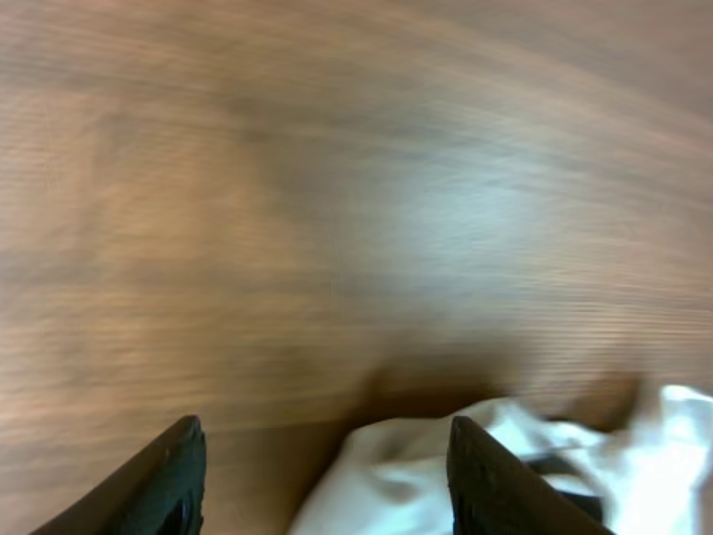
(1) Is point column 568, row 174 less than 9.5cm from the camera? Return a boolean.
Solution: False
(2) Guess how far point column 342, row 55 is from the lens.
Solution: 15.3cm.
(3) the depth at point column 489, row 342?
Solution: 22.0cm.
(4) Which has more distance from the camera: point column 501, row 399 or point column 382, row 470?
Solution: Point column 501, row 399.
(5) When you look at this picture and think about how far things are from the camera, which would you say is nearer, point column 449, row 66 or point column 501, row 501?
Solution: Point column 501, row 501.
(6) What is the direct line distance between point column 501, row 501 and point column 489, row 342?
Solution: 15.7cm.
